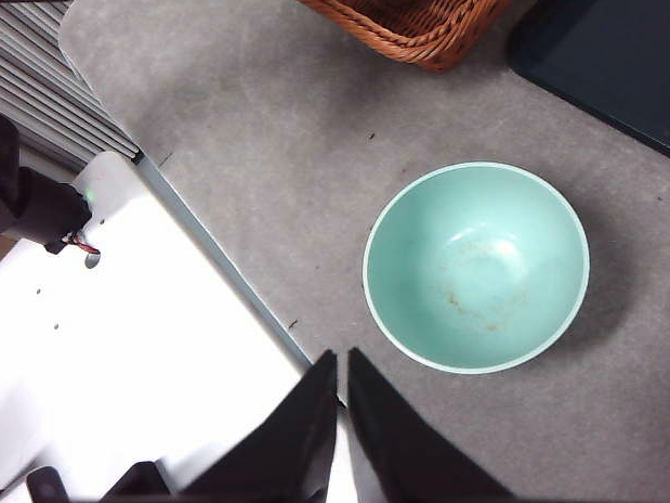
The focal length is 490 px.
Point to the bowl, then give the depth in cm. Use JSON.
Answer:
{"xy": [477, 267], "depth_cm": 31.7}

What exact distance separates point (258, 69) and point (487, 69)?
0.21 m

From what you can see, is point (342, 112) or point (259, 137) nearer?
point (342, 112)

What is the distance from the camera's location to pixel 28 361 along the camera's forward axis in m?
0.45

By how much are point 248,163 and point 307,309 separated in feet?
0.49

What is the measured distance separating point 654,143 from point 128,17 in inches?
21.87

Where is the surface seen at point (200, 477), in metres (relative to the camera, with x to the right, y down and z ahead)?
(-0.020, 0.033, 0.072)

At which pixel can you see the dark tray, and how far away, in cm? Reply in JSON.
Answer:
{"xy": [607, 60], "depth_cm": 32.2}

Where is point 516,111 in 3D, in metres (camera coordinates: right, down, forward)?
(0.127, -0.098, 0.342)

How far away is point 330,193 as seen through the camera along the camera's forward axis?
38.3 cm

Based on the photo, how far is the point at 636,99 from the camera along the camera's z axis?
307 millimetres

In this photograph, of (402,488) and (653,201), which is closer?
(402,488)

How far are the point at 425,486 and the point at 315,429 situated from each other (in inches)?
0.90

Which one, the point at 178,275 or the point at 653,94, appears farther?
the point at 178,275

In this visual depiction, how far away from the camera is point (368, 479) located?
0.09 m

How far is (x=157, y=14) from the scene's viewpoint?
21.67 inches

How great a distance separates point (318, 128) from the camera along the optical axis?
0.41 meters

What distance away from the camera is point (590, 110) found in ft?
1.04

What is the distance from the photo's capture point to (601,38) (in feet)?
1.08
